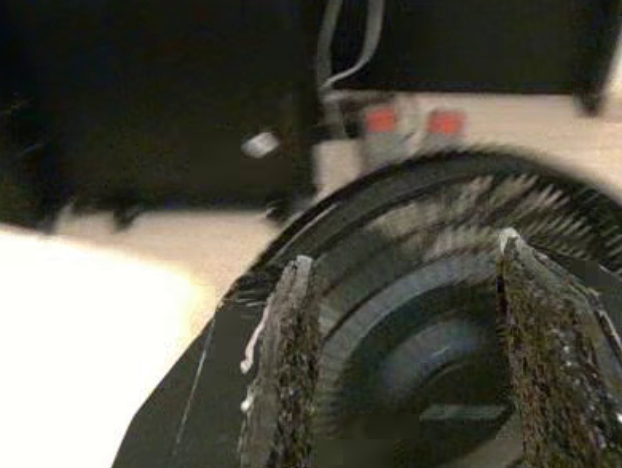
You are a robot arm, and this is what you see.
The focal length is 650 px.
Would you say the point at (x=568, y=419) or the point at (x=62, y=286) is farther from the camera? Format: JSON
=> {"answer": "point at (x=62, y=286)"}
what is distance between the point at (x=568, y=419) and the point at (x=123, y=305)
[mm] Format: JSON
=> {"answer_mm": 448}
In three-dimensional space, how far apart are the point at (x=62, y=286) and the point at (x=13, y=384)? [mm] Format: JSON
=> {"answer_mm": 90}
